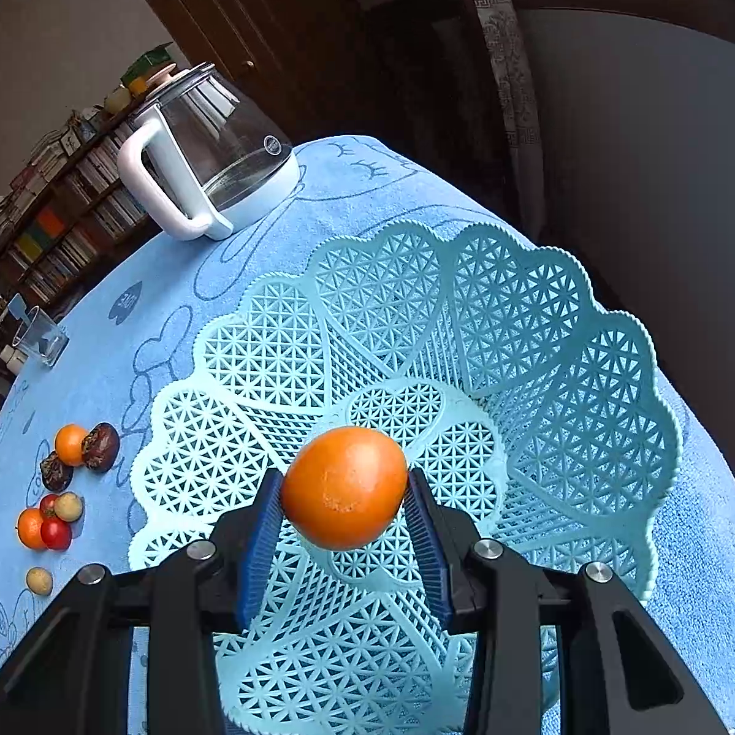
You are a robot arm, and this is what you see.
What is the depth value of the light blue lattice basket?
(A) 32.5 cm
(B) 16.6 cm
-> B
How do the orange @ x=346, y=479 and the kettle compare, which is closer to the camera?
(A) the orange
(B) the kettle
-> A
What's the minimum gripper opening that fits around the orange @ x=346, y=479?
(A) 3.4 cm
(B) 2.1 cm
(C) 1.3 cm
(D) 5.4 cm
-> A
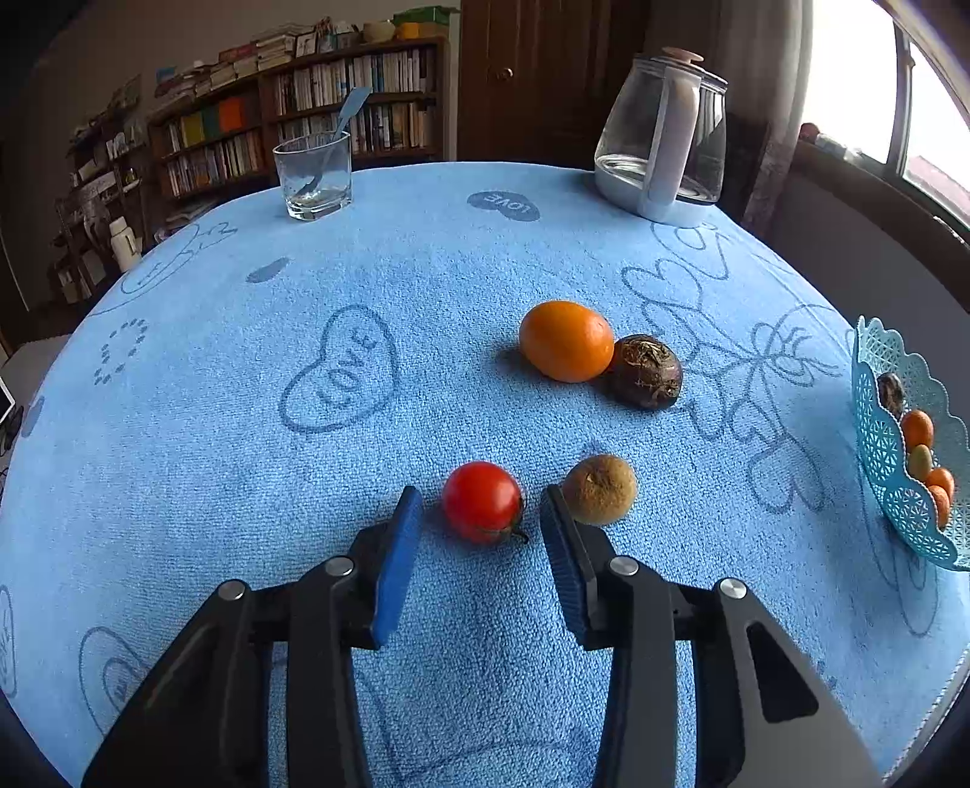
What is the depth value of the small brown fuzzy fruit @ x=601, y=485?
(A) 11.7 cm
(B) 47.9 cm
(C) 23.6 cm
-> A
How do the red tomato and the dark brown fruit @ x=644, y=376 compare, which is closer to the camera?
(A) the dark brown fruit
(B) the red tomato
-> B
